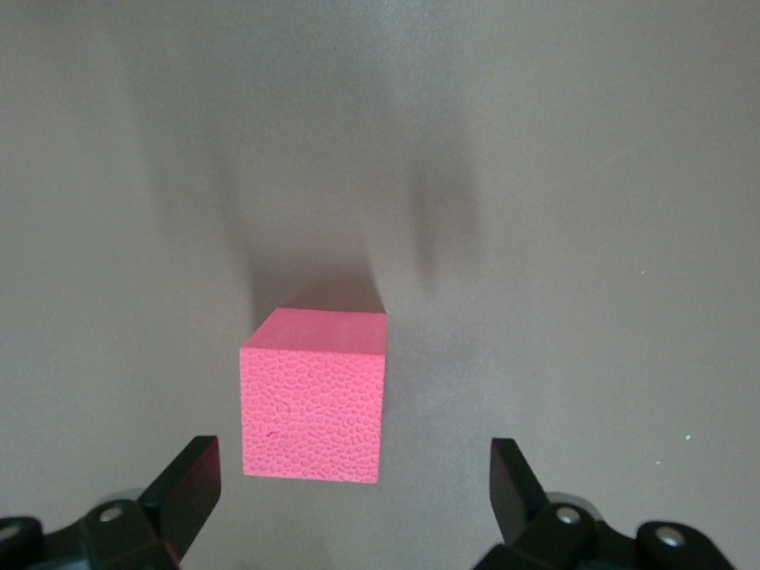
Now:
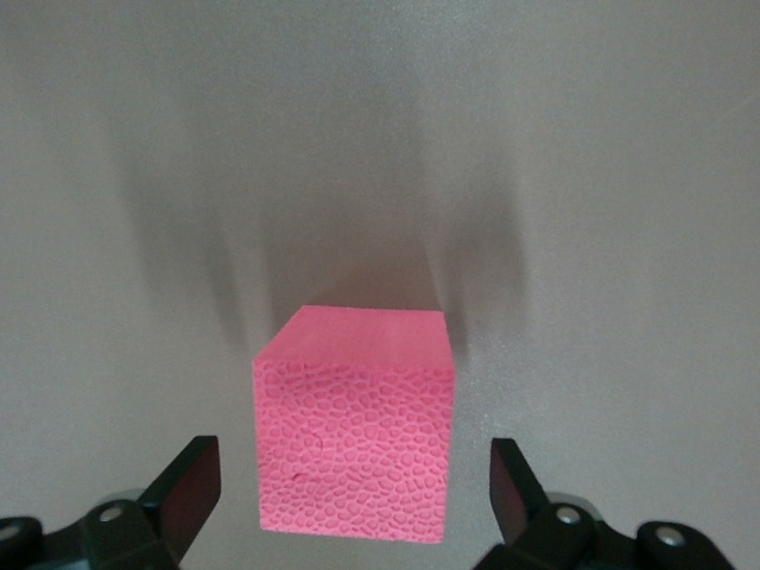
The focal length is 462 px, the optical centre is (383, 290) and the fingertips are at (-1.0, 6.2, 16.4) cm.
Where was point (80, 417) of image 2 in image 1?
[89, 402]
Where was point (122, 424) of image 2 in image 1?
[126, 406]
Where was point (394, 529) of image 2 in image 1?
[342, 472]
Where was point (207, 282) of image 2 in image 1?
[202, 287]
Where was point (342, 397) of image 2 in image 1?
[305, 375]
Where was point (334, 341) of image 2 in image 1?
[300, 335]
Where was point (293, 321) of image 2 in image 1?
[270, 319]
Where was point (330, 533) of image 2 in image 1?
[295, 477]
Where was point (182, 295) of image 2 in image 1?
[181, 297]
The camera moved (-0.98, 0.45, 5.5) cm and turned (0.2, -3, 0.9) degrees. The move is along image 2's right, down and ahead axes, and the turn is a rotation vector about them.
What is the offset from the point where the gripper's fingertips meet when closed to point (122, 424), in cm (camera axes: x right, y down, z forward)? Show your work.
Match in image 1: (126, 406)
Lens distortion: small
Without the rotation = (126, 406) rotated by (-0.2, 3, -0.9) degrees = (158, 408)
Disparity in x = 158 - 122 = 36 px
Pixels from centre = 158 - 383 = -225 px
Depth = (focal length · move right - pixels from centre · move ahead) / disparity = (462 · (-0.98) - (-225) · 5.5) / 36 = (-452.76 - (-1237.5)) / 36 = 784.74 / 36 = 21.8 cm
Right of the camera = (x - centre x) · depth / focal length = (122 - 383) · 21.8 / 462 = -12.3 cm
Down from the camera = (y - centre y) · depth / focal length = (424 - 290) · 21.8 / 462 = 6.3 cm
From the fingertips = (right, down, depth) - fingertips = (-12.3, 6.3, 21.8) - (-1.0, 6.2, 16.4) = (-11.3, 0.1, 5.4) cm
Is that point where the fingertips would close? no
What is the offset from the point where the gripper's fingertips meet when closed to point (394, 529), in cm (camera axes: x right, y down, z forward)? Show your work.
Match in image 1: (342, 472)
Lens distortion: small
Without the rotation = (342, 472) rotated by (-0.2, 3, -0.9) degrees = (369, 474)
Disparity in y = 474 - 529 = -55 px
Pixels from centre = 474 - 290 = 184 px
Depth = (focal length · move down - pixels from centre · move ahead) / disparity = (462 · 0.45 - 184 · 5.5) / (-55) = (207.9 - 1012) / (-55) = -804.1 / (-55) = 14.6 cm
Right of the camera = (x - centre x) · depth / focal length = (394 - 383) · 14.6 / 462 = 0.3 cm
Down from the camera = (y - centre y) · depth / focal length = (529 - 290) · 14.6 / 462 = 7.6 cm
From the fingertips = (right, down, depth) - fingertips = (0.3, 7.6, 14.6) - (-1.0, 6.2, 16.4) = (1.3, 1.4, -1.8) cm
Is that point where the fingertips would close? maybe
